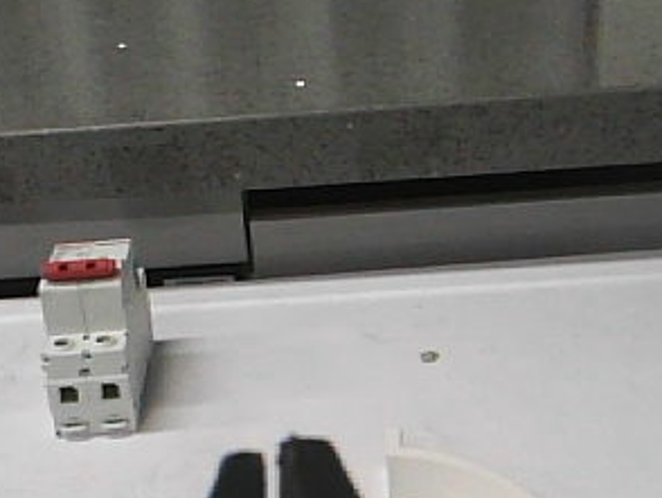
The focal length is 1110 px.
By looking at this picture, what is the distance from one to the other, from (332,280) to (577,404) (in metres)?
0.162

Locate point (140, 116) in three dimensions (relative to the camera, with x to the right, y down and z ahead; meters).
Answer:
(-0.097, -0.068, 0.560)

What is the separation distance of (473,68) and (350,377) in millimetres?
194

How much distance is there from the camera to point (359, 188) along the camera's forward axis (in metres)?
0.602

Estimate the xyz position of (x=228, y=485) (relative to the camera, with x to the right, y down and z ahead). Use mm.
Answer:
(-10, 22, 104)

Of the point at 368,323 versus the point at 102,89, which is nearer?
the point at 368,323

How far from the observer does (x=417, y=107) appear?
55.0cm

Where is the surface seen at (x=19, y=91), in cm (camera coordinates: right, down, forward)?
(-17.6, -8.9, 61.5)

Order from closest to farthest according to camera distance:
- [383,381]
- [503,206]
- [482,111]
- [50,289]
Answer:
[50,289], [383,381], [482,111], [503,206]

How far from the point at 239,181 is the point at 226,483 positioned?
46.2 centimetres

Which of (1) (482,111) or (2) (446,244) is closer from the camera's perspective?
(1) (482,111)

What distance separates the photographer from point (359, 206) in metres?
0.596

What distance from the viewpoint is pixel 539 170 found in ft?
1.862

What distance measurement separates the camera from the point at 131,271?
48.8 centimetres

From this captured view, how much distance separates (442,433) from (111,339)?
144mm

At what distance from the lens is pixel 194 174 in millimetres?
560

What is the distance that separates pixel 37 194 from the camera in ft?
1.835

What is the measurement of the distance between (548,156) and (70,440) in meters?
0.271

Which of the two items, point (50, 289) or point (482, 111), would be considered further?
point (482, 111)

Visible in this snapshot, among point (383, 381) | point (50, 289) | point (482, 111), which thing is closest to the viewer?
point (50, 289)

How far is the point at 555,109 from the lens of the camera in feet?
1.810

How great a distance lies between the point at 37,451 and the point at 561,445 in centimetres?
21.7

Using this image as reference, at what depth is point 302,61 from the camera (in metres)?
0.631
